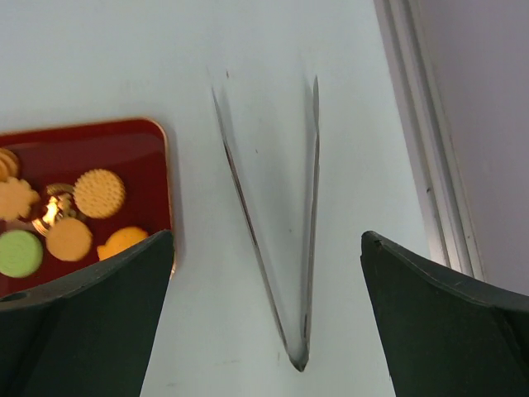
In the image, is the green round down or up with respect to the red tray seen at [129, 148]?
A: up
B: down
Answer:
B
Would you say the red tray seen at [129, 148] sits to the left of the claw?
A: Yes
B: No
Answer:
A
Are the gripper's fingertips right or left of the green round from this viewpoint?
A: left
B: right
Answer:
B
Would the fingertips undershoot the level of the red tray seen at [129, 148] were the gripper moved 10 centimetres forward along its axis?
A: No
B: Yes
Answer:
B
